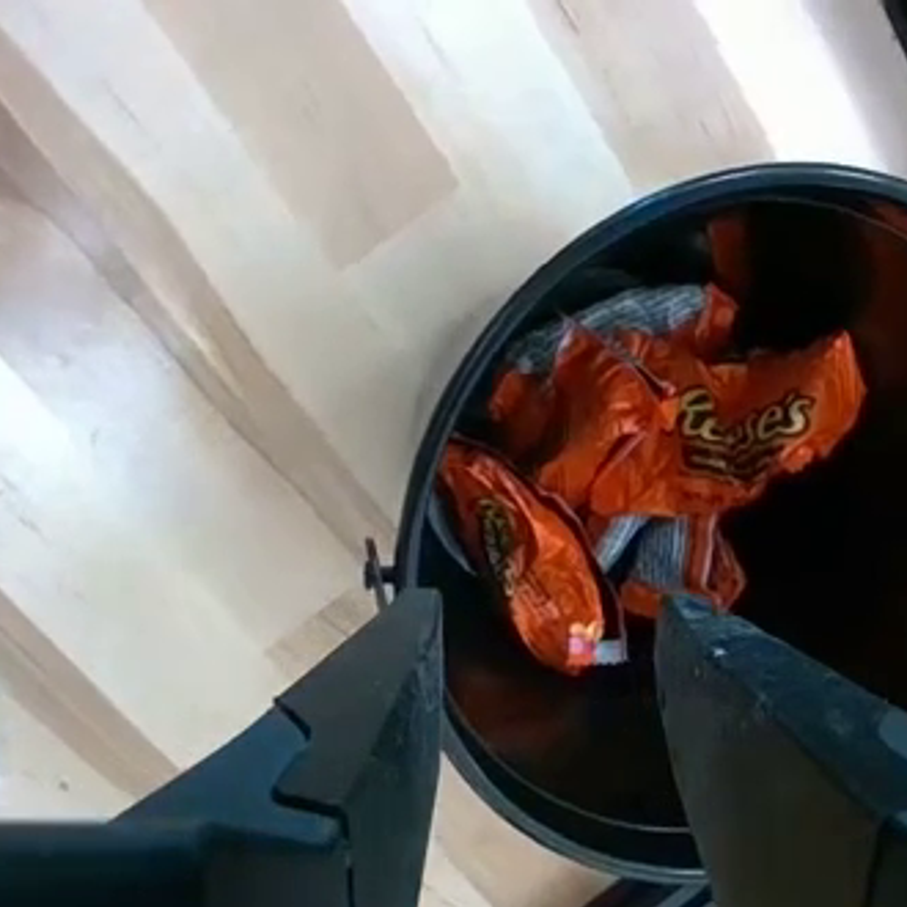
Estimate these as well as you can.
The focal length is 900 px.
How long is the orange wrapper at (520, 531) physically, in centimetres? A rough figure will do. It's about 7 centimetres long.
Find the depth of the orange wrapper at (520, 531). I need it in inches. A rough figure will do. Close to 9 inches.
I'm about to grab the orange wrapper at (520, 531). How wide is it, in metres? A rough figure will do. That'd be about 0.03 metres.
